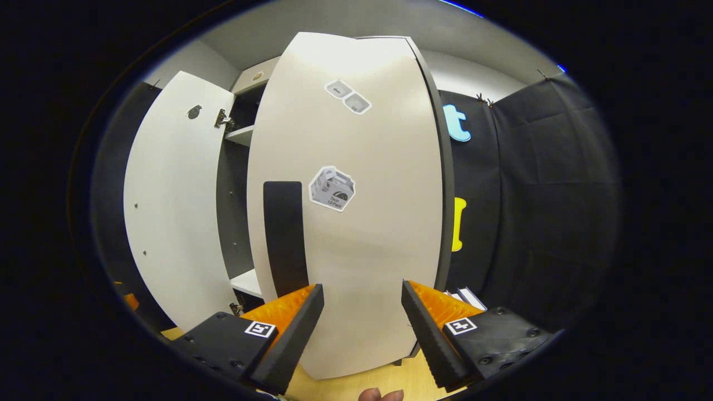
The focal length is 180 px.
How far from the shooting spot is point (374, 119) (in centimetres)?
25.1

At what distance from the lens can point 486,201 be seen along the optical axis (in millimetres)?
822

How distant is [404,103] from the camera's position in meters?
0.249

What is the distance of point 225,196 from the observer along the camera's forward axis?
14.83 inches

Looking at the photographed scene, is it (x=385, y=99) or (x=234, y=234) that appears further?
(x=234, y=234)

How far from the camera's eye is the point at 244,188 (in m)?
0.463

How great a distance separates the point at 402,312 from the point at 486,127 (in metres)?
1.213

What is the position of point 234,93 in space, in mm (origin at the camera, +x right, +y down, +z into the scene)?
(-347, -357, 318)

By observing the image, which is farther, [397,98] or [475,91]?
[475,91]

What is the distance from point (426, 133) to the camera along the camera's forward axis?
0.250 m

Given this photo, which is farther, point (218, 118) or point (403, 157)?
point (218, 118)

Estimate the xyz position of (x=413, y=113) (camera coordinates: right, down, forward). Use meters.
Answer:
(0.093, -0.171, 0.249)

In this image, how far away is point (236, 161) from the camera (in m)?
0.412

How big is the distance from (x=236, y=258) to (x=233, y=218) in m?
0.130

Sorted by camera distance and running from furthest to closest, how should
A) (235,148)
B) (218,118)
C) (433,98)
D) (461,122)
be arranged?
1. (461,122)
2. (235,148)
3. (218,118)
4. (433,98)

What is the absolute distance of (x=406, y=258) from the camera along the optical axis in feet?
0.842

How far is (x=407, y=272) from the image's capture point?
25.8cm

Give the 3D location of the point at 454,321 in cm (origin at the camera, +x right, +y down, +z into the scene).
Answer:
(5.4, 7.3, 6.7)

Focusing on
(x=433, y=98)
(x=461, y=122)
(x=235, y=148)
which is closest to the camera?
(x=433, y=98)

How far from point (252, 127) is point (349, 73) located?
0.263 meters

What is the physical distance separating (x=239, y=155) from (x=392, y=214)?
1.538 feet

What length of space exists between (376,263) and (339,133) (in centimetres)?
23.4

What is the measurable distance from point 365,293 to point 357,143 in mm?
271
